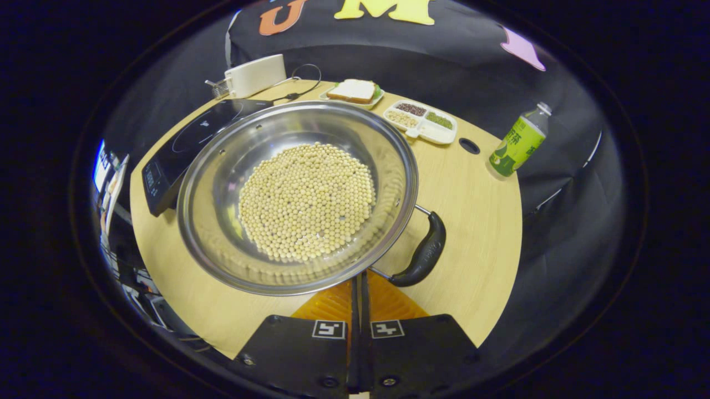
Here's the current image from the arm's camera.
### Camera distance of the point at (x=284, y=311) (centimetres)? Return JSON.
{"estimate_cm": 15.0}

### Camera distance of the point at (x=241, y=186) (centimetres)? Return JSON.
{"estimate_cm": 19.8}

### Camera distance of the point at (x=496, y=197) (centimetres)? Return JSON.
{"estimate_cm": 24.9}

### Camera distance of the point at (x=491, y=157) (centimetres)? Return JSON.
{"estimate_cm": 27.1}

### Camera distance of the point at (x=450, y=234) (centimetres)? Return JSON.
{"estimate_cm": 21.2}

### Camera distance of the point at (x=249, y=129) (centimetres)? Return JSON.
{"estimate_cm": 19.3}

